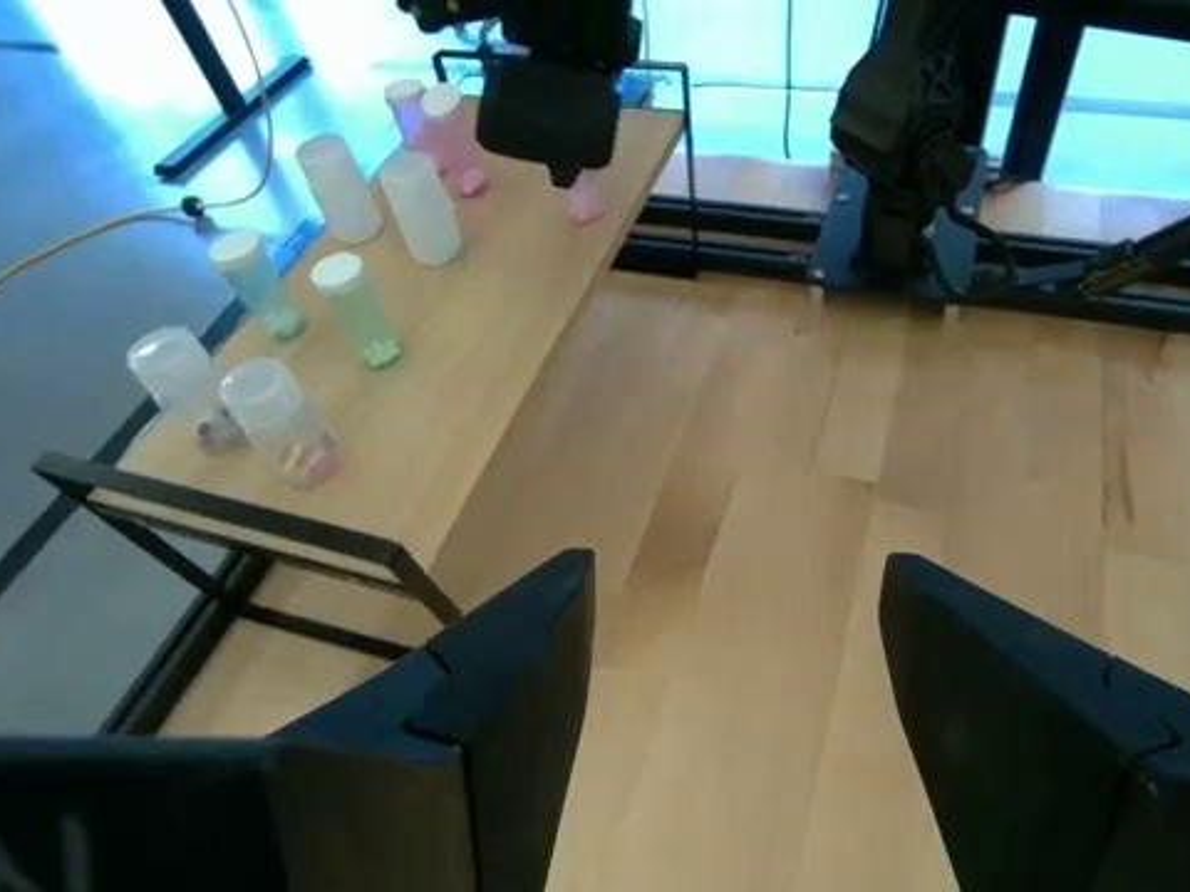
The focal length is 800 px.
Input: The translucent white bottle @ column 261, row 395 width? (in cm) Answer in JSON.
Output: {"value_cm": 3.0}
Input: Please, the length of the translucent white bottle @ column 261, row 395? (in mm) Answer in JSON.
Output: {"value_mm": 68}
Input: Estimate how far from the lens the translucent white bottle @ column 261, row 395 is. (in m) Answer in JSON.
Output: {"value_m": 0.357}
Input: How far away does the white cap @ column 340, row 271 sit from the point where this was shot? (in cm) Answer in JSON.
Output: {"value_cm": 40.1}
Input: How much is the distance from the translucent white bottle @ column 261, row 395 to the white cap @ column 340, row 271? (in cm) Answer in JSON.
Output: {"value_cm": 8.1}
